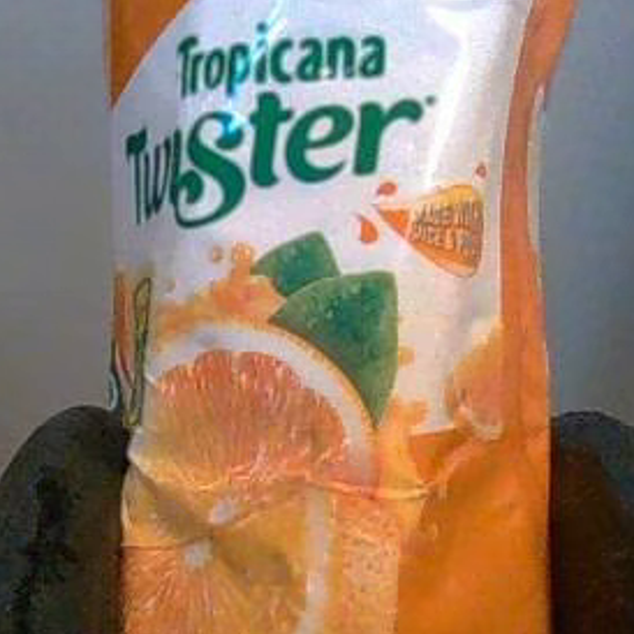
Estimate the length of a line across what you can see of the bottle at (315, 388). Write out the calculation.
Real span ≈ 4.0 cm
Edge pixels: (114, 388), (547, 388)
Span in the image = 547 - 114 = 433 px
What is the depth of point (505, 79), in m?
0.079
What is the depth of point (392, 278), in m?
0.077
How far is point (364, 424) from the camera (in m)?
0.075
